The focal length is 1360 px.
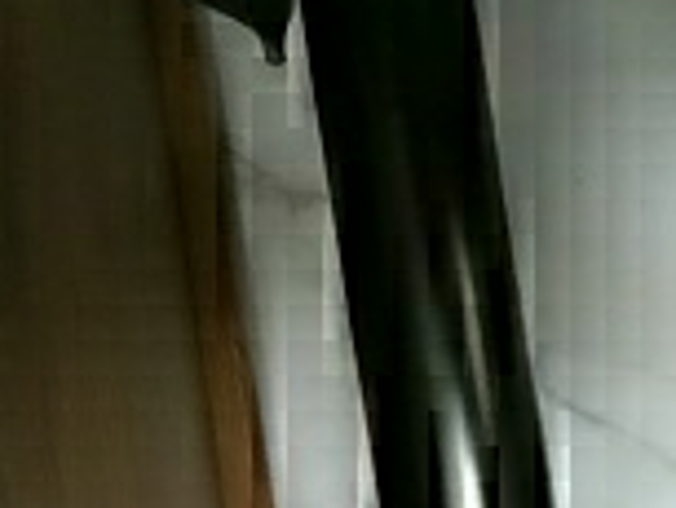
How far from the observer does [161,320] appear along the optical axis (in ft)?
0.710

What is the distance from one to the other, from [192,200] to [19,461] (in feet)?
0.285

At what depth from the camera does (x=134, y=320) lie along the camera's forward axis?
0.205 meters

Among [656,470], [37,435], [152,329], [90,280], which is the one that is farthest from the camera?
[656,470]

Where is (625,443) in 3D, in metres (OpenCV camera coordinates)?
(0.051, 0.034, 0.238)

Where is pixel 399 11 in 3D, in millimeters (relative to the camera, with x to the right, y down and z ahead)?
(8, -29, 167)

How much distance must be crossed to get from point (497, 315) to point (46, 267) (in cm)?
5.8

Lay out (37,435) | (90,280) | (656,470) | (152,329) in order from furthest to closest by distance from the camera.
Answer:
(656,470) > (152,329) > (90,280) > (37,435)

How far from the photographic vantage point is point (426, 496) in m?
0.163

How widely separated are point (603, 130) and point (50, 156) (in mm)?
103

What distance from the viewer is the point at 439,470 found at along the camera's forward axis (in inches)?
6.40

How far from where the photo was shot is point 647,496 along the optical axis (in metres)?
0.237

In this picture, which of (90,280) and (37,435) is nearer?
(37,435)

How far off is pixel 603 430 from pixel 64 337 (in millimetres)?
105

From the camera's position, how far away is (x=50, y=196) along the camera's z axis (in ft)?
0.596

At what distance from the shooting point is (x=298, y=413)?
0.815 ft

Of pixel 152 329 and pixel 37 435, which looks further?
pixel 152 329

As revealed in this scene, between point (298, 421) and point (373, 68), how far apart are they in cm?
9.7

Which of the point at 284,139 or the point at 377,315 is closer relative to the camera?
the point at 377,315

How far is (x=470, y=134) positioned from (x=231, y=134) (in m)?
0.092

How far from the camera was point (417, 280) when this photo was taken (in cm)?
16.5

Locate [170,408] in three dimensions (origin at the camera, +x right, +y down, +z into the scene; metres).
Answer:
(-0.027, 0.024, 0.215)

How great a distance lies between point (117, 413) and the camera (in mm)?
192
